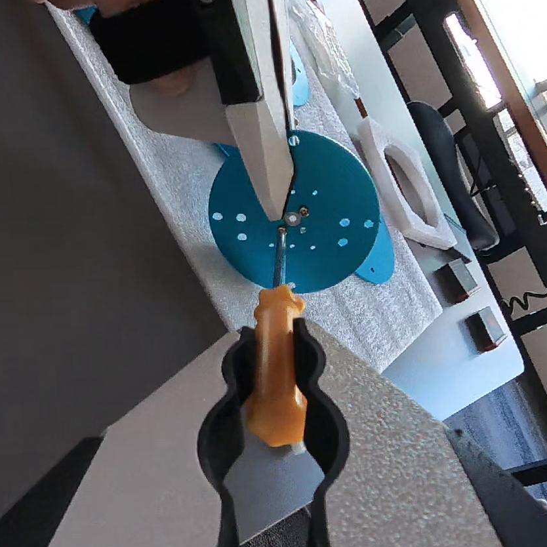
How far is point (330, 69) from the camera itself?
20.27 inches

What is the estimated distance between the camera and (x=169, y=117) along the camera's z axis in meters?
0.23

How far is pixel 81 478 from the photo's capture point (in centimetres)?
8.1

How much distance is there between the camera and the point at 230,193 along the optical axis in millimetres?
255

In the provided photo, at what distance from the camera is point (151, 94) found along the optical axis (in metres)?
0.22

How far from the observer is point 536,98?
5.366 ft

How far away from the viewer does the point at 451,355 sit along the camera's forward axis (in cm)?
44.7

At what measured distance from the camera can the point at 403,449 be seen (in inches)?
3.41

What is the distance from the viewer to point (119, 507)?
0.246 ft
